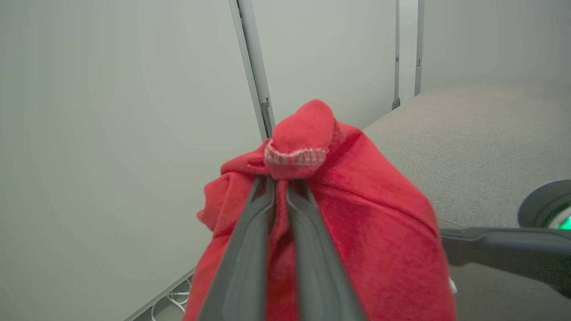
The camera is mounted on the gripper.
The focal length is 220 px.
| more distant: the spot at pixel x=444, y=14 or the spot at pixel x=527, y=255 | the spot at pixel x=444, y=14 |
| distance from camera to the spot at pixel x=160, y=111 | 54.9 centimeters |
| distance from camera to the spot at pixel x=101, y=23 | 43.4 centimeters |
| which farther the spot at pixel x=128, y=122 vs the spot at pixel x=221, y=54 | the spot at pixel x=221, y=54 |
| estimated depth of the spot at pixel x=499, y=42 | 96.1 centimeters |
